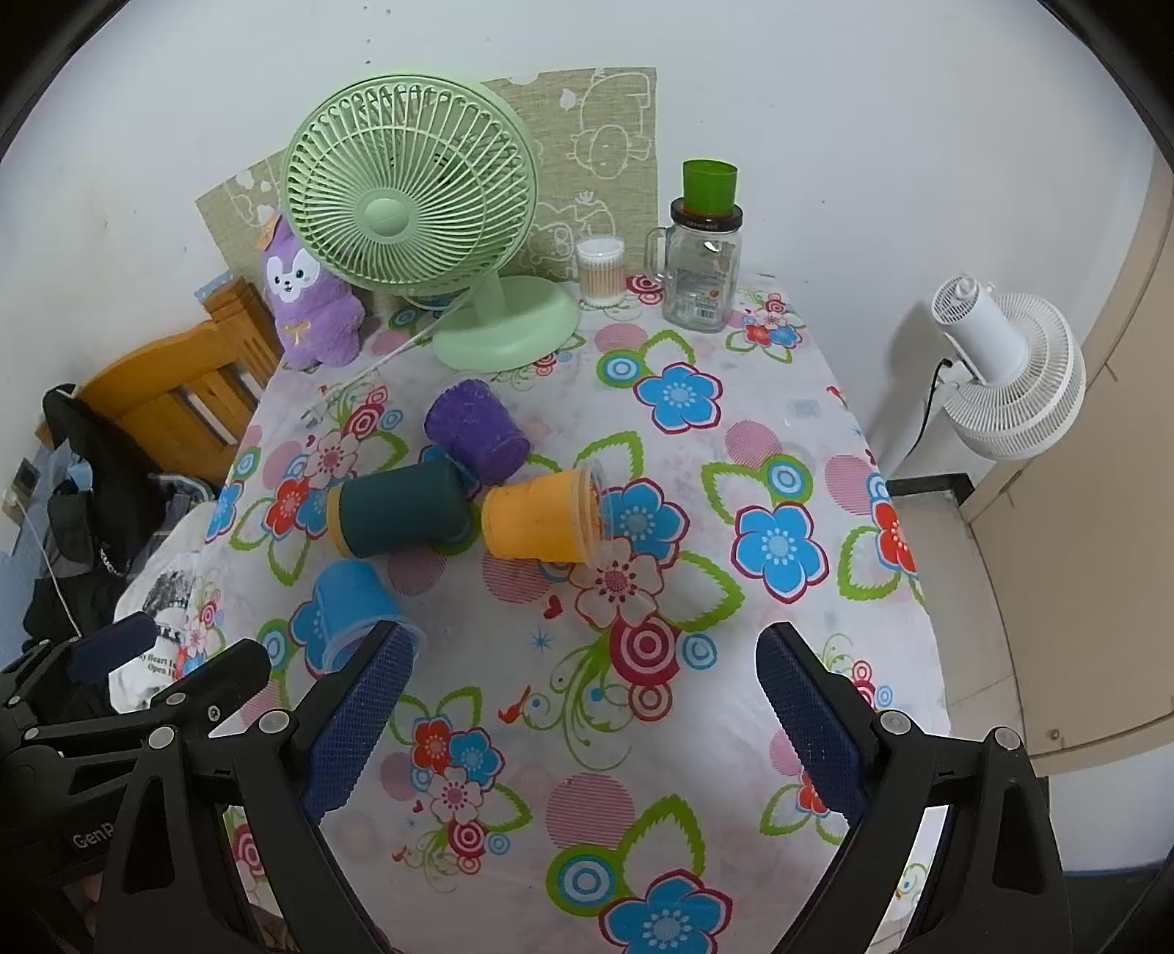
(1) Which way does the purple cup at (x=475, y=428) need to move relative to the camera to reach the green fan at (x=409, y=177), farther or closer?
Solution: Closer.
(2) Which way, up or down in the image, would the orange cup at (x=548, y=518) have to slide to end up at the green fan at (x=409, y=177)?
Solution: Up.
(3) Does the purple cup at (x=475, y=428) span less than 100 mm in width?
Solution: Yes.
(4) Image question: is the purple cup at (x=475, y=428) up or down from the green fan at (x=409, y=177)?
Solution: Down.
